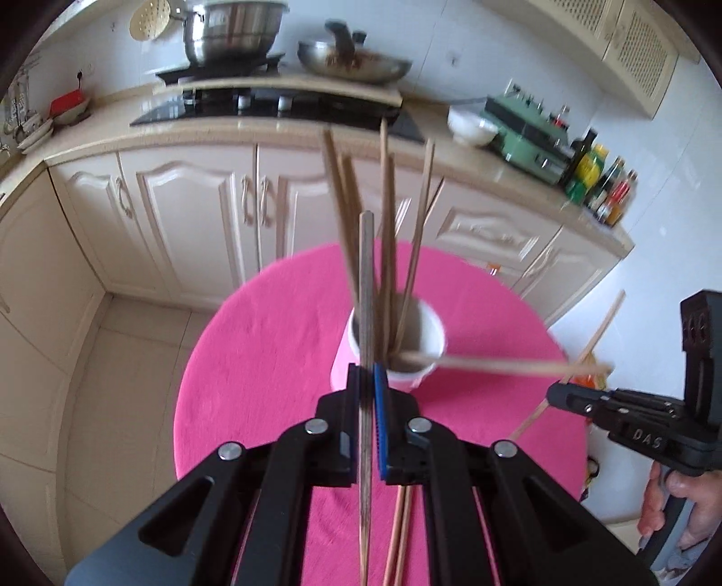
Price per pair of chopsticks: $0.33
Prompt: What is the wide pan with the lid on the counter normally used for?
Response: Cooking or frying food.

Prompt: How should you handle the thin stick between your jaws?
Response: Grip it gently but firmly near its middle so it doesn't snap or slip.

Prompt: Which one's nearer, pixel 585,336 or the dark chopstick seen at 367,280?
Response: The dark chopstick seen at 367,280.

Prompt: From this vantage point, how far off is the round pink table seen at 270,338? Roughly is fine.
Response: About 30 cm.

Prompt: So is the hob seen at 270,107 further from the camera than 36 cm, would you say? (yes/no)
Response: Yes.

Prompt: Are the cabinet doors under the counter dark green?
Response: No, they're white.

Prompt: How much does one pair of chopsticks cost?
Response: $0.33 per pair.

